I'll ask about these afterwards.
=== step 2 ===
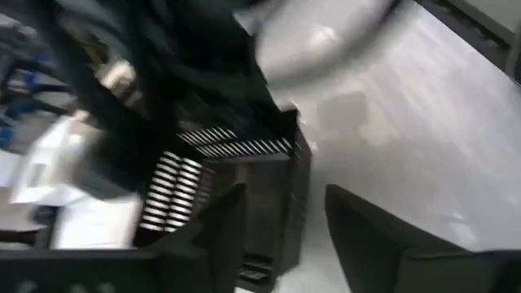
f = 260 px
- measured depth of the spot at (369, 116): 26cm
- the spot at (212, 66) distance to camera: 15cm
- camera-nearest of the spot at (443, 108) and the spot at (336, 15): The spot at (443, 108)
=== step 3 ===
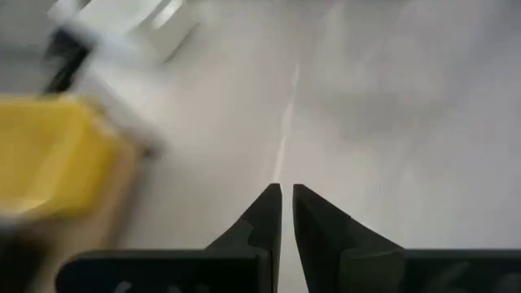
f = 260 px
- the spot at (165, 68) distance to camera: 47cm
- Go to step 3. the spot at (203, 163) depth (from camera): 38cm
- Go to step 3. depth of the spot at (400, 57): 39cm
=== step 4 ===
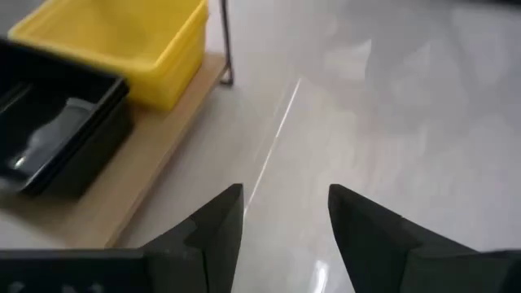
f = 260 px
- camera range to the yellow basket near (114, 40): 35cm
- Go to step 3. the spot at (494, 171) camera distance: 31cm
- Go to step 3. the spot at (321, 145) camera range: 36cm
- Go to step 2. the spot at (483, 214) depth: 18cm
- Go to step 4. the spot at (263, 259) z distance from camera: 29cm
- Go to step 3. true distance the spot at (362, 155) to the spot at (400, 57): 17cm
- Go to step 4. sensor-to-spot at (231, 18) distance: 50cm
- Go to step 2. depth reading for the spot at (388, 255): 6cm
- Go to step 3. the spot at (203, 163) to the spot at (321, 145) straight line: 17cm
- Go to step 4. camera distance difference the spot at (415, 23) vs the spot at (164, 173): 16cm
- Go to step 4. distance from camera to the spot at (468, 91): 41cm
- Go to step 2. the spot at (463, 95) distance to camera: 22cm
